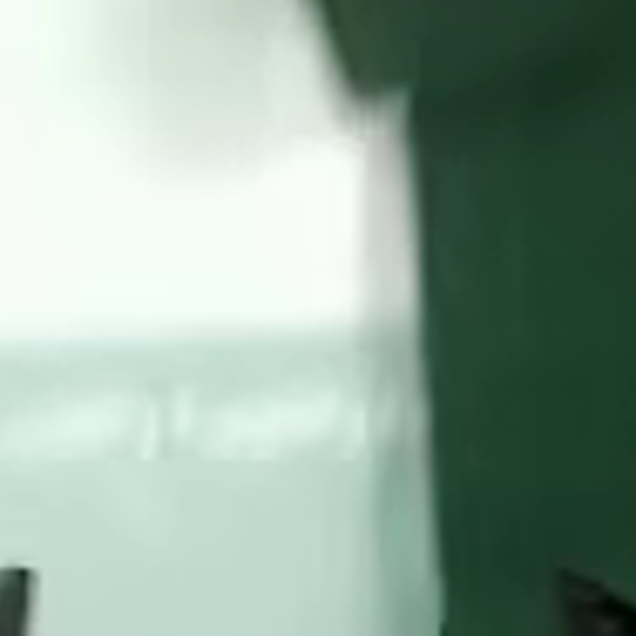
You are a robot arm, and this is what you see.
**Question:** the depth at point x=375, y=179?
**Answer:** 26.0cm

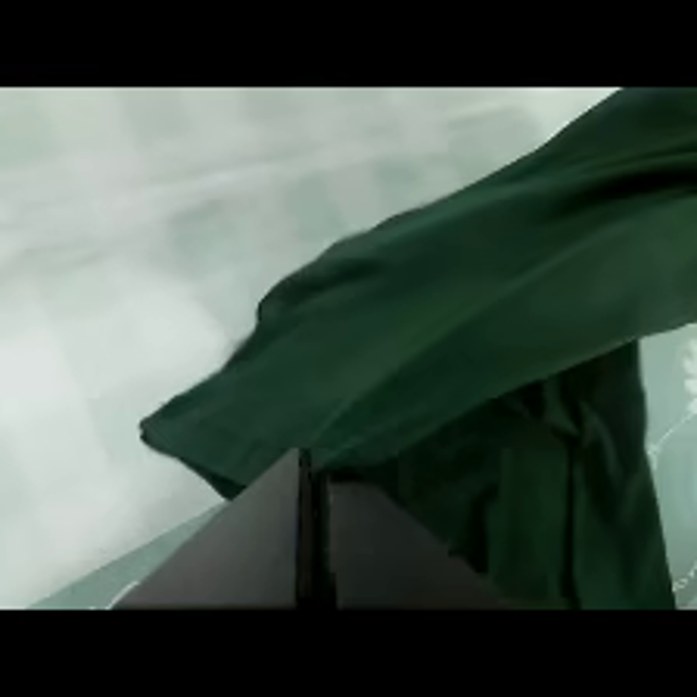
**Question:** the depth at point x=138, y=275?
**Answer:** 38.6cm

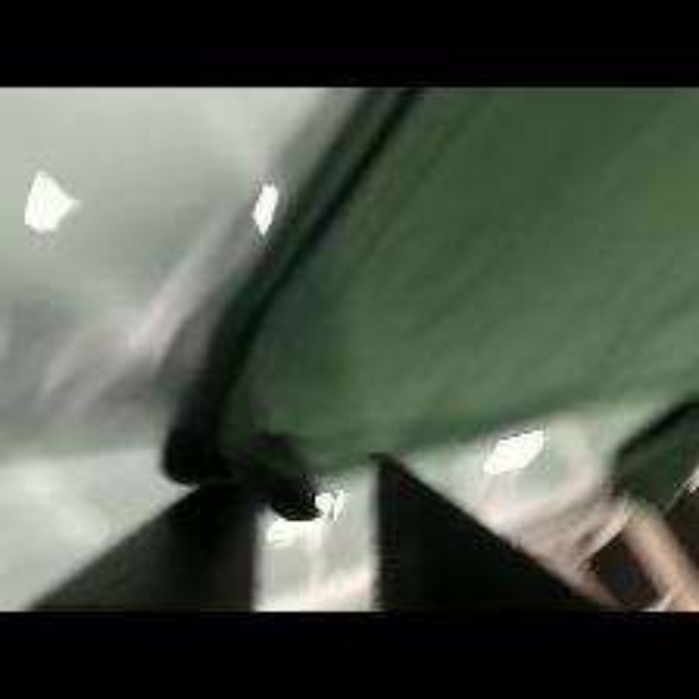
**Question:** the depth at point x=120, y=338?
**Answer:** 12.5cm

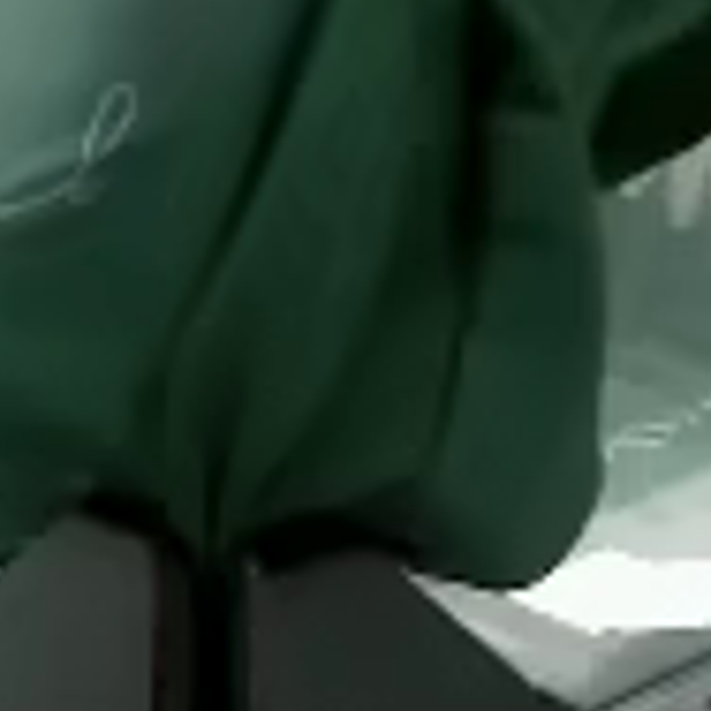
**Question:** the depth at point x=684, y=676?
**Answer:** 55.4cm

